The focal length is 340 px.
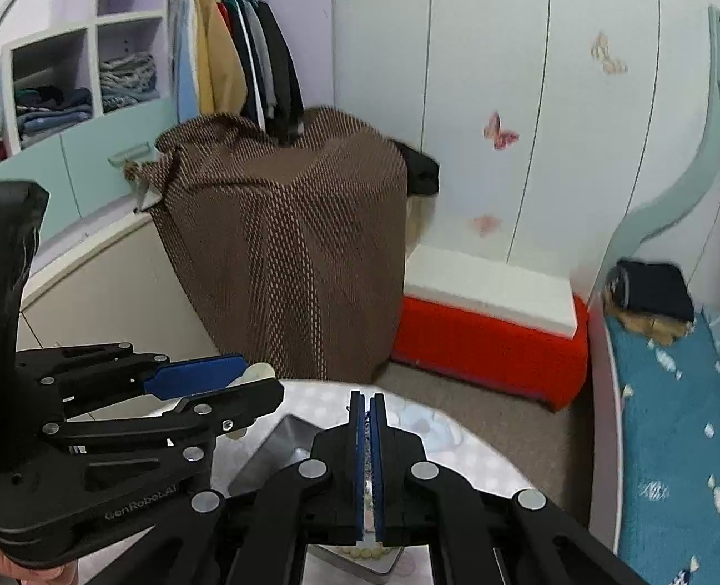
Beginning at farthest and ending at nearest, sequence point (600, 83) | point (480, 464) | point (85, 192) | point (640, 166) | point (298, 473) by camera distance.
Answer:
point (640, 166) > point (600, 83) > point (85, 192) > point (480, 464) > point (298, 473)

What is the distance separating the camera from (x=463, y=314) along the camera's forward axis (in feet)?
3.486

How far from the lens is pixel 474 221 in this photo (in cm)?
123.1

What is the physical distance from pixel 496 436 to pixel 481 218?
79.4 centimetres

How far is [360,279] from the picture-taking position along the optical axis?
0.869 m

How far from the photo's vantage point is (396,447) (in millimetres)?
91

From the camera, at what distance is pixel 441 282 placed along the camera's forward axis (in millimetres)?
1134

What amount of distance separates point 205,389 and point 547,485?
3.757 feet

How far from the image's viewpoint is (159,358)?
0.147 metres

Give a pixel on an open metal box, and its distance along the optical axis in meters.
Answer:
(276, 445), 0.282 meters

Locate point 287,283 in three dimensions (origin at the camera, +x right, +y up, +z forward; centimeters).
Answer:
(-14.5, 1.9, 67.4)

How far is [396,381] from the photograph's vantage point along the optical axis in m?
1.265

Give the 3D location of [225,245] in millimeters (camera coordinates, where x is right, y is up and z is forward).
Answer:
(-305, 109, 732)

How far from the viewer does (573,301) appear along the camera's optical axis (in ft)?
3.412

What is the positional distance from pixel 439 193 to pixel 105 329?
1.176 m

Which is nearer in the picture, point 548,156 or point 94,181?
point 94,181

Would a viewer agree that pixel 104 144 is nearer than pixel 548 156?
Yes

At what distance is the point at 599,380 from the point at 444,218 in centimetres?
81.1
